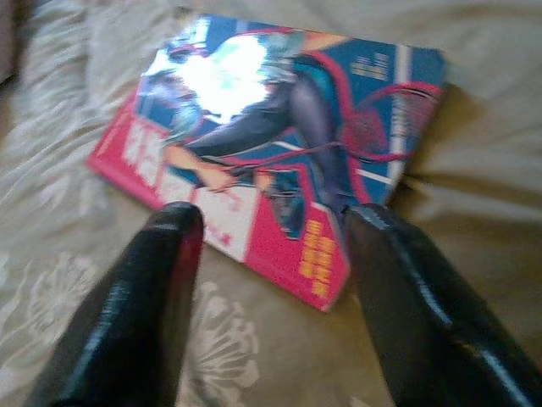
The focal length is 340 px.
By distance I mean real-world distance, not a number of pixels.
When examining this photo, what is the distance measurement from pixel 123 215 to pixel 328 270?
0.492 feet

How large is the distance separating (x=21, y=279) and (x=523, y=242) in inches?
12.44

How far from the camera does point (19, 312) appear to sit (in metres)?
0.24

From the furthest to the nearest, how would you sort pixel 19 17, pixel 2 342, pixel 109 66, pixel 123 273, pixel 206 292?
1. pixel 19 17
2. pixel 109 66
3. pixel 2 342
4. pixel 206 292
5. pixel 123 273

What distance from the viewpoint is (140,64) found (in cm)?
28.4

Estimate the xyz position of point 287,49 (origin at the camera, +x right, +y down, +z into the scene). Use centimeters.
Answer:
(1.2, -9.8, 21.6)

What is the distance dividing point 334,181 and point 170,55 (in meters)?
0.17

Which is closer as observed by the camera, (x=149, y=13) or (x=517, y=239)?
(x=517, y=239)

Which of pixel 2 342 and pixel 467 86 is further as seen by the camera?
pixel 2 342

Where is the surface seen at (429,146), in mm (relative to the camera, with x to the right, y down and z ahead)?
(84, -29, 175)

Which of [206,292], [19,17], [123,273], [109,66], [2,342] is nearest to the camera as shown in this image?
[123,273]

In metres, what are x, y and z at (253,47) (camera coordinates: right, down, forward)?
(-0.010, -0.103, 0.226)

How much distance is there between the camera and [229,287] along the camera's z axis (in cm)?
19.0

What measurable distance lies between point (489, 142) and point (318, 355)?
0.451 ft

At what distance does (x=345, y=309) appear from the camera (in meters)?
0.17

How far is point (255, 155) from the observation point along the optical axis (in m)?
0.20

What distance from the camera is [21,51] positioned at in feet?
1.16

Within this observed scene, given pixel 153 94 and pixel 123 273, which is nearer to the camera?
pixel 123 273

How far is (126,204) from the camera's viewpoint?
23.7 centimetres

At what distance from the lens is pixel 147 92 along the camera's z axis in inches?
9.99

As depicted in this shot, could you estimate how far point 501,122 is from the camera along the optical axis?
16.8 cm

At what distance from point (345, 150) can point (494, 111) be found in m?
0.08
